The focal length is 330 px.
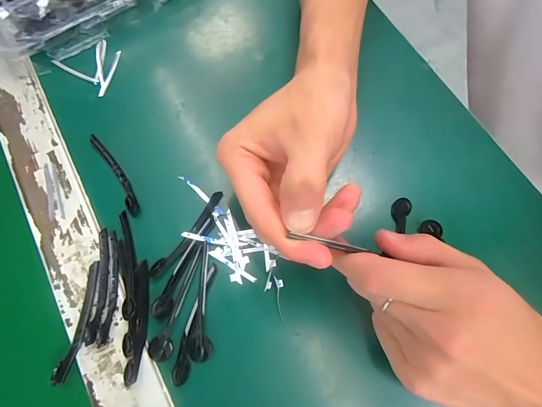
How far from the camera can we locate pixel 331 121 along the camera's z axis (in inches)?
6.83

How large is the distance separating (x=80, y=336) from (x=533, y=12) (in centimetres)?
39.2

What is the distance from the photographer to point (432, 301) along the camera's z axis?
15.2 cm

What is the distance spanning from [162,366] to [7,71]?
268 millimetres

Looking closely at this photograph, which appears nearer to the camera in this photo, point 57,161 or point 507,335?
point 507,335

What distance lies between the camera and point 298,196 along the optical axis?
154 mm

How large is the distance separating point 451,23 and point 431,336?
1535 millimetres

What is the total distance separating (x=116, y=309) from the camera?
211 millimetres

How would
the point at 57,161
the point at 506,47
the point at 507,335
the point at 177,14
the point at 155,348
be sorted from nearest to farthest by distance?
the point at 507,335 → the point at 155,348 → the point at 57,161 → the point at 506,47 → the point at 177,14

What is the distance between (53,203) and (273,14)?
26.8 centimetres

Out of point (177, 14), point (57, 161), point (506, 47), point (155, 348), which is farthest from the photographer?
point (177, 14)

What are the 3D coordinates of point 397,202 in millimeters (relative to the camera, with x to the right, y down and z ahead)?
(92, 0, 238)

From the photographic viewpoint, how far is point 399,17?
135.4 cm

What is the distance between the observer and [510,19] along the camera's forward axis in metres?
0.259

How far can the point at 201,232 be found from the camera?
0.737 feet

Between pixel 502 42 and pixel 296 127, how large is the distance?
0.736 feet

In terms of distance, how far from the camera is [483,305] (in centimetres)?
14.9

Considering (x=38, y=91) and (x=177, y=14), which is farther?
(x=177, y=14)

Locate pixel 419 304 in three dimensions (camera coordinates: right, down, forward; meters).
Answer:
(0.071, 0.048, 0.155)

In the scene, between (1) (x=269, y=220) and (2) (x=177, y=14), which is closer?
(1) (x=269, y=220)

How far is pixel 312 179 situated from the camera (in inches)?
5.97

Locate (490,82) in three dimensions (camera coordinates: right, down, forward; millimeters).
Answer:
(205, -113, 304)

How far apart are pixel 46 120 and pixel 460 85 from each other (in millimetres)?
1346
